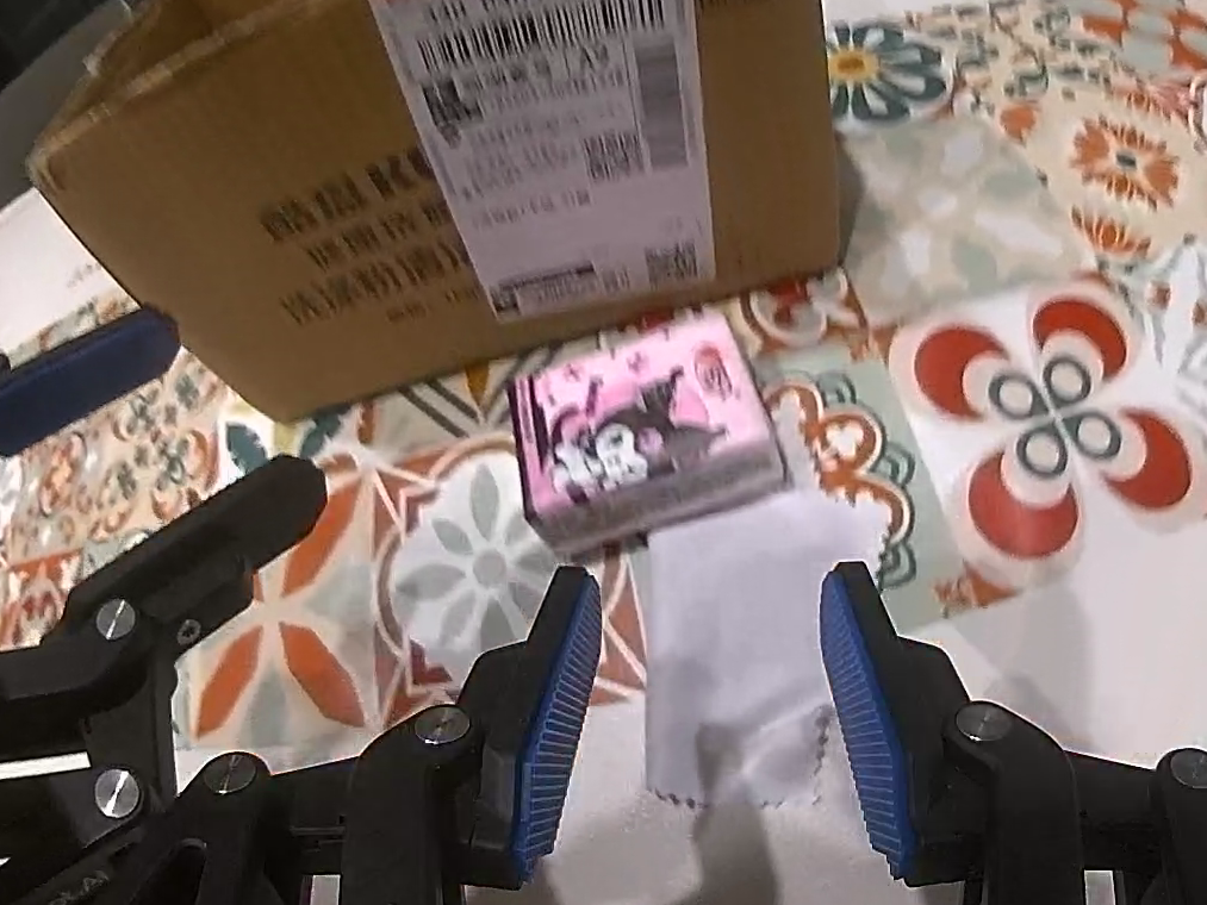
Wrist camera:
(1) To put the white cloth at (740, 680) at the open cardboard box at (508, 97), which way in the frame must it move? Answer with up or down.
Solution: up
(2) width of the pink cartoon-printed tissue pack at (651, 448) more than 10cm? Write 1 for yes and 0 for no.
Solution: 0
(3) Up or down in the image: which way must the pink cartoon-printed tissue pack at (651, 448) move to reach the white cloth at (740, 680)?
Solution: down
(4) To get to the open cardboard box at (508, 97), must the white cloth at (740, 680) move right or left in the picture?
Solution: left
